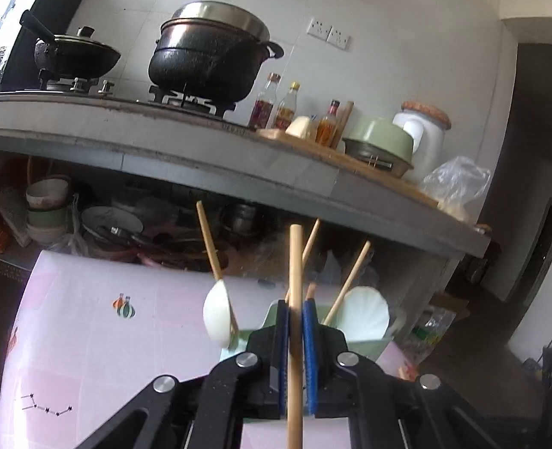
How far does the surface at (x=486, y=247) lie from the point of view of this shot?
1) 44.1 cm
2) 62.7 cm
3) 21.9 cm
4) 31.1 cm
2)
Quick one: the surface at (x=497, y=209) or the surface at (x=297, y=26), which is farther out from the camera?
1) the surface at (x=497, y=209)
2) the surface at (x=297, y=26)
1)
What is the depth value of the surface at (x=481, y=301)?
1) 804.5 cm
2) 282.2 cm
3) 400.1 cm
4) 567.4 cm
2)
Can you tell if the surface at (x=240, y=92) is closer to the camera than the surface at (x=143, y=329)?
1) Yes
2) No
2)
